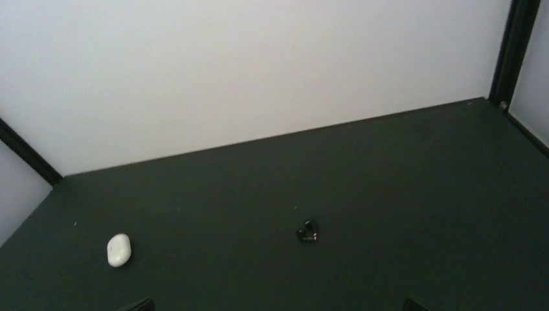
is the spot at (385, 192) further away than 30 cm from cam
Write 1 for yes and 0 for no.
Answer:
1
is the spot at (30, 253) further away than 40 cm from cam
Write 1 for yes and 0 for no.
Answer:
1
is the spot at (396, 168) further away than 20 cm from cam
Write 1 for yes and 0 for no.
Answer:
1
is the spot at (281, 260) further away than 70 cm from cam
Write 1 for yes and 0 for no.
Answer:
0
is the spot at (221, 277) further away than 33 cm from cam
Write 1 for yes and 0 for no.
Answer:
1
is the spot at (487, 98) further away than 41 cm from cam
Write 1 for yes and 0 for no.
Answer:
1
